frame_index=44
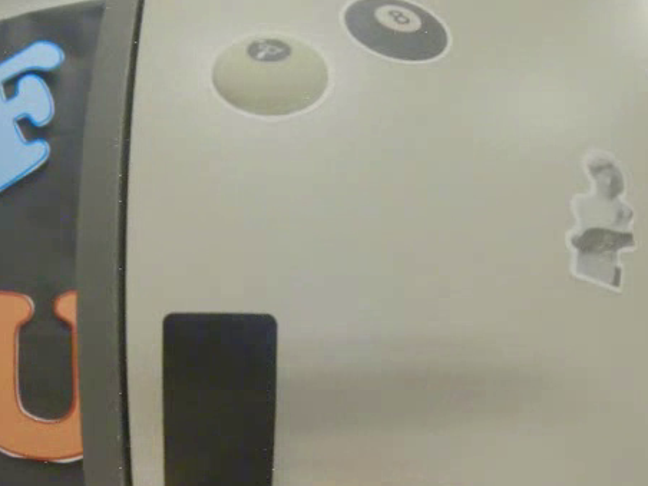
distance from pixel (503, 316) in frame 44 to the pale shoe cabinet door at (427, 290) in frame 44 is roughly 1.2 inches
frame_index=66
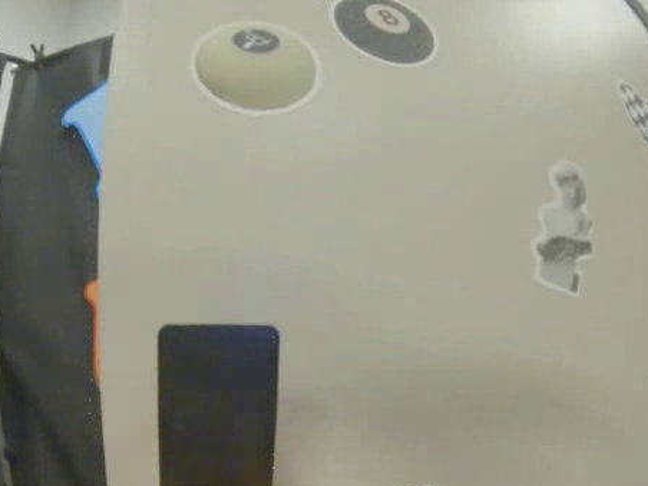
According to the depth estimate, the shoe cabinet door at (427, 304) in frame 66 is 7.2 inches from the camera.
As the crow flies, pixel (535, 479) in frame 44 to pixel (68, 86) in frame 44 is 34.7 inches.
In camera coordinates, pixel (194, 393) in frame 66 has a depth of 4.5 inches.
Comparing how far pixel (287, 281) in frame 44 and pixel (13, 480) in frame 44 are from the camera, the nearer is pixel (287, 281) in frame 44.
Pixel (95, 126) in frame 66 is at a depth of 34.1 inches.
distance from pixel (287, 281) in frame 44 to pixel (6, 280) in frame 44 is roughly 25.0 inches
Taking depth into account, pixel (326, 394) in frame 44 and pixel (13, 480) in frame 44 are 25.6 inches apart.
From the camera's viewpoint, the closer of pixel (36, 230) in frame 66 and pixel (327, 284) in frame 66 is pixel (327, 284) in frame 66.
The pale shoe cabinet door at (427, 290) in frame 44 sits 6.2 inches from the camera.
